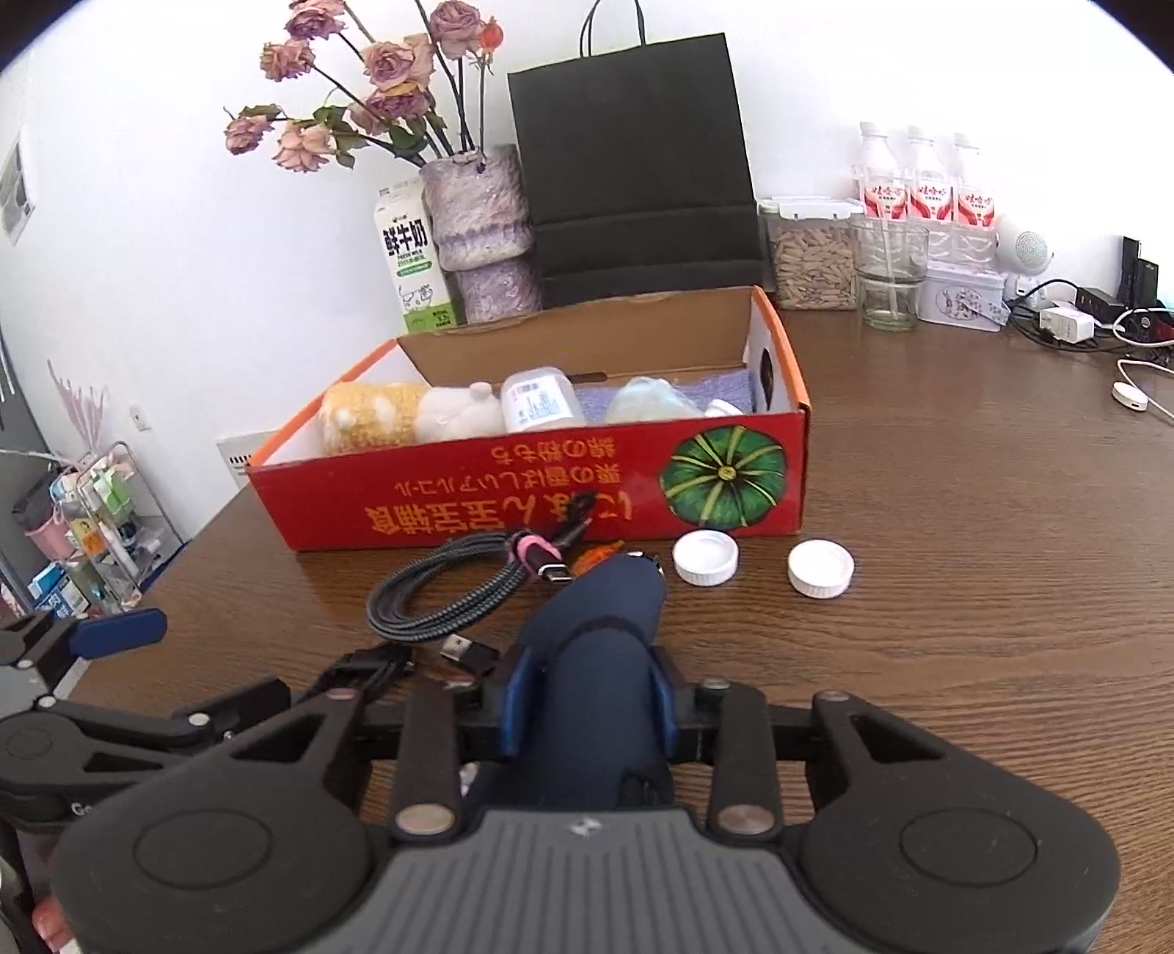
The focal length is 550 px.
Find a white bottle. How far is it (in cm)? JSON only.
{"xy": [540, 401], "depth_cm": 28.6}
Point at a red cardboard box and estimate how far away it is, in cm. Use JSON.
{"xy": [529, 500], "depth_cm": 27.7}
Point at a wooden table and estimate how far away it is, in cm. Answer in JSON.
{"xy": [954, 588], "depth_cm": 21.6}
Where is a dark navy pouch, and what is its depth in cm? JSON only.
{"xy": [599, 661], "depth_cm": 12.0}
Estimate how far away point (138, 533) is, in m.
1.441
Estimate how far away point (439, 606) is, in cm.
27.5
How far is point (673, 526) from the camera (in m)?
0.274
